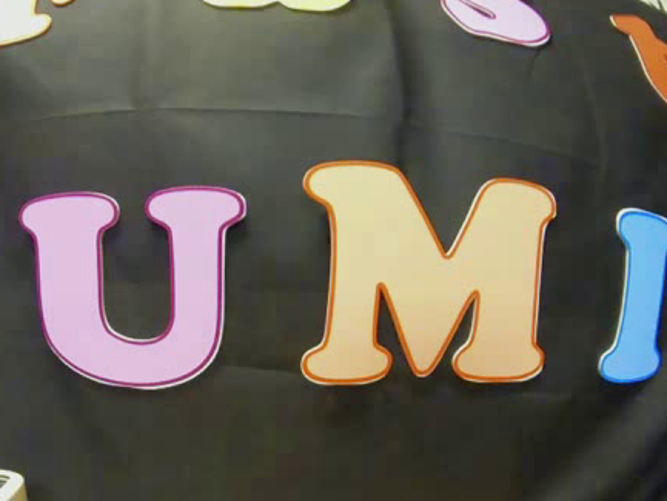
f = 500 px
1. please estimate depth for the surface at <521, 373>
62.8cm
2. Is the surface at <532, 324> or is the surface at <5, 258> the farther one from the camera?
the surface at <532, 324>
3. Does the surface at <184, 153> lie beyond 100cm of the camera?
no
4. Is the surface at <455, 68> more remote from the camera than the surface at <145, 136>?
yes
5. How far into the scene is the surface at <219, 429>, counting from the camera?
54.5cm
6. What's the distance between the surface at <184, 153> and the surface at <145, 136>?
5.6cm
